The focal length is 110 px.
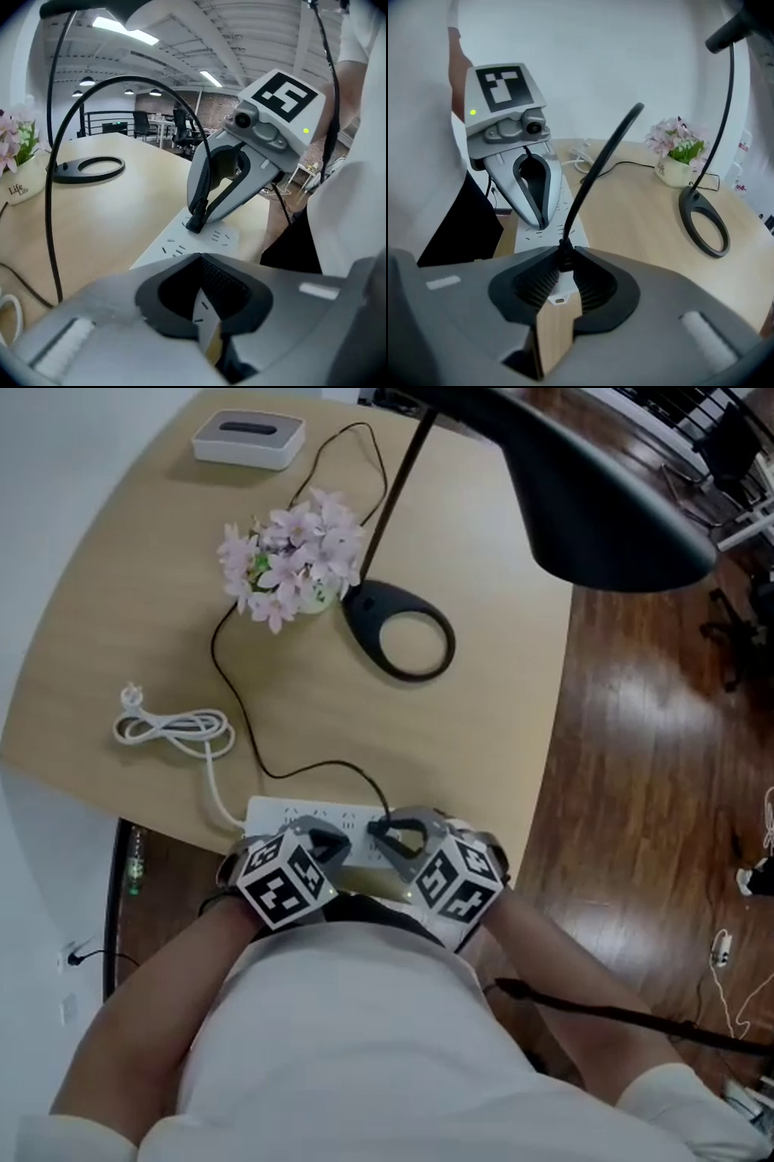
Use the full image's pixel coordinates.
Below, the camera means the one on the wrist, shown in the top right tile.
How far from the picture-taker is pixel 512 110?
87 millimetres

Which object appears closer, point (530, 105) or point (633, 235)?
point (530, 105)

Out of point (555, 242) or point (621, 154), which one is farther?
point (621, 154)

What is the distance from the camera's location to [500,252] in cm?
13.1

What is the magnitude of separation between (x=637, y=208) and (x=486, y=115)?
0.277 metres

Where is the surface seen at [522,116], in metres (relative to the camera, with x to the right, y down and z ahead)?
(-0.061, -0.084, 0.100)

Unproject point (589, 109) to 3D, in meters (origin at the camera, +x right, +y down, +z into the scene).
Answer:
(0.065, -0.508, 0.608)

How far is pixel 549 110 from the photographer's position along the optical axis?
0.578 metres

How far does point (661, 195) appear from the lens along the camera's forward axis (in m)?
0.270

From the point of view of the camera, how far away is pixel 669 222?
0.657 ft

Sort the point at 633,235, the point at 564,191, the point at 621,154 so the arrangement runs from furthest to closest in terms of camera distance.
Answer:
the point at 621,154
the point at 564,191
the point at 633,235

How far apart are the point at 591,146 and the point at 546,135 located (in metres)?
0.460

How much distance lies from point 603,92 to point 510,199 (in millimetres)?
784

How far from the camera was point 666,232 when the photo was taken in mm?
182

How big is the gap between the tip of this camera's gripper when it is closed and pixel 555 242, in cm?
2.7

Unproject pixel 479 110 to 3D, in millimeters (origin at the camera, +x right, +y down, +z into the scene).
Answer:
(-90, -77, 66)

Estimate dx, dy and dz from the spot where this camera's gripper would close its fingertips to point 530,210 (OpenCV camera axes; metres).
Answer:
(-0.036, -0.032, 0.013)

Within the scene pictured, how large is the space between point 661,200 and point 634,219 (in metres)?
0.111

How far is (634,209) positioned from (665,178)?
0.625ft

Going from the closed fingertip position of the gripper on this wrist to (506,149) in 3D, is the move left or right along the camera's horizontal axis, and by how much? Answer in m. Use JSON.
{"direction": "left", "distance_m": 0.062}

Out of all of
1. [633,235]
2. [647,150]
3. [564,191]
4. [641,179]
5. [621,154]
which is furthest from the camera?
[647,150]

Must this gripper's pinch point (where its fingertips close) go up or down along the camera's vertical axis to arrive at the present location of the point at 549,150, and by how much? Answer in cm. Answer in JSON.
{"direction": "up", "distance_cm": 10.9}

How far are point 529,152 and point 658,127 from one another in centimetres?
34.6

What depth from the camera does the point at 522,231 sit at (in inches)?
5.26

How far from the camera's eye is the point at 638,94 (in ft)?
1.853

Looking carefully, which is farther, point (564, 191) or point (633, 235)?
point (564, 191)

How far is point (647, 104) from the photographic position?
0.605 m
